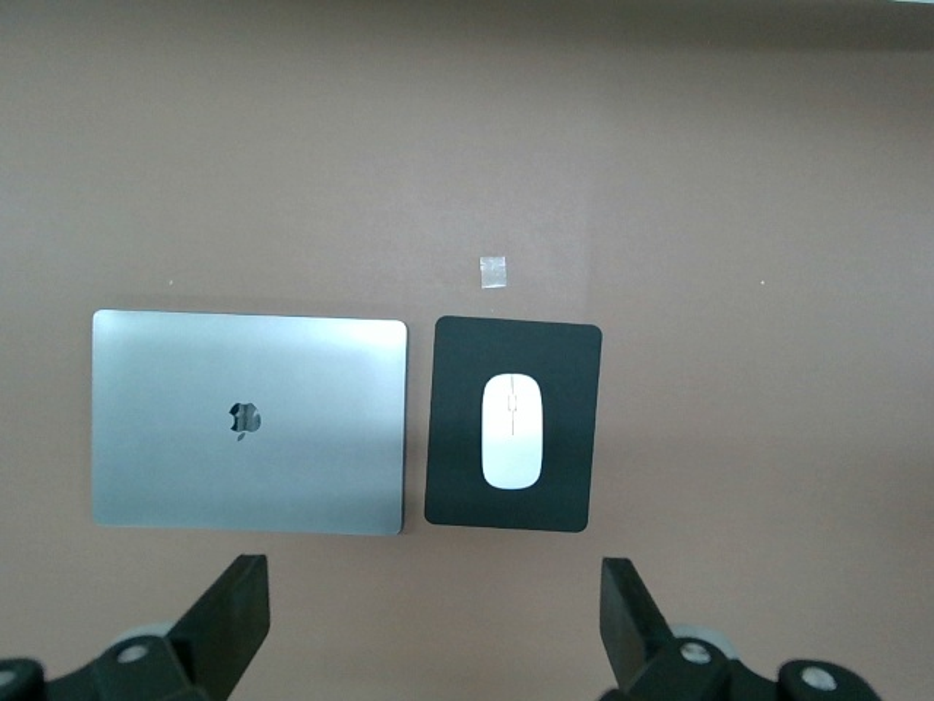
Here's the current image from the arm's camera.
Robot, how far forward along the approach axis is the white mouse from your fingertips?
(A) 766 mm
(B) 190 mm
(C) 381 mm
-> C
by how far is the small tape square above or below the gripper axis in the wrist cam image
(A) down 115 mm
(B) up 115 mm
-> B
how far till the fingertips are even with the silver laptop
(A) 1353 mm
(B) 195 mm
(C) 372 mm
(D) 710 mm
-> C
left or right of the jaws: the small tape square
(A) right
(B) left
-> A
